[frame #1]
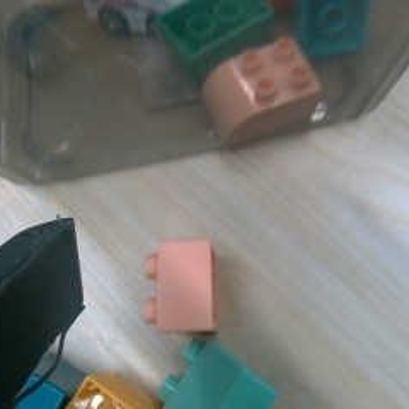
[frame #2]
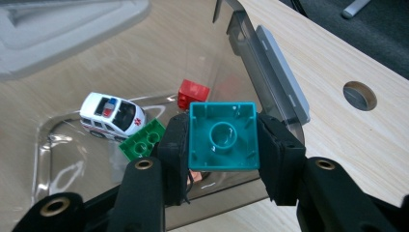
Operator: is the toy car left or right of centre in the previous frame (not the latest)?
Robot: left
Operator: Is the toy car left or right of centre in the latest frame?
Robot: left
